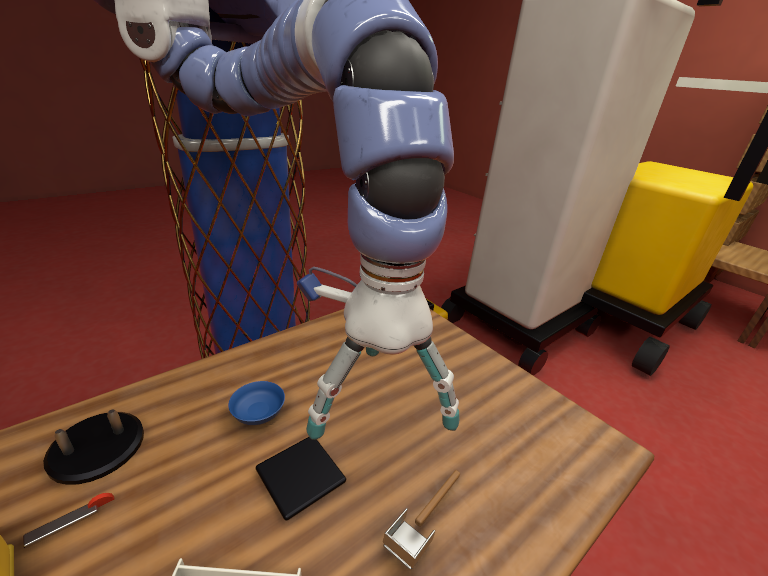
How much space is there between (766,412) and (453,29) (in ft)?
15.903

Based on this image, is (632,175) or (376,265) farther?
(632,175)

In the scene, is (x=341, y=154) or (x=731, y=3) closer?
(x=341, y=154)

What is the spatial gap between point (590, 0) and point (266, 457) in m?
1.906

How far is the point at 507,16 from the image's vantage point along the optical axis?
166.66 inches

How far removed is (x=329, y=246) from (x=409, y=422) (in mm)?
2788

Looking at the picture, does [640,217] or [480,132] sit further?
[480,132]

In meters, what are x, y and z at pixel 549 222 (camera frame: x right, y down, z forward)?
(0.791, -0.313, 1.864)

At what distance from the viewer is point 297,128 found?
5.432 metres

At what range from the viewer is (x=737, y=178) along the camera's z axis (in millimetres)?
1774

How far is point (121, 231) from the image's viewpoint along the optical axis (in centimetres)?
344.2

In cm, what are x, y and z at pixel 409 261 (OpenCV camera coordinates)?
(2.1, -2.2, 32.0)

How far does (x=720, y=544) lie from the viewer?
1.419 meters

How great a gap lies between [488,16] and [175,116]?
146.90 inches

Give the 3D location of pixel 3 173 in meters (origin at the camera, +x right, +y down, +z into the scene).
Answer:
(-3.681, -1.108, 3.773)

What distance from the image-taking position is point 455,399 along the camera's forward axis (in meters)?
0.404

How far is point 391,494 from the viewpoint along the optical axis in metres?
0.677

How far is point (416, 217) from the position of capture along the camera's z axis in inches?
12.24

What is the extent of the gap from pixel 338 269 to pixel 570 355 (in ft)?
5.749

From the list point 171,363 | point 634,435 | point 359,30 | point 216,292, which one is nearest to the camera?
point 359,30

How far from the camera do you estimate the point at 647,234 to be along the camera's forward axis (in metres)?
2.086

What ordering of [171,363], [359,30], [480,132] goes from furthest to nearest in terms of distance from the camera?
[480,132]
[171,363]
[359,30]

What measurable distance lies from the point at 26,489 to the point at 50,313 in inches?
87.26
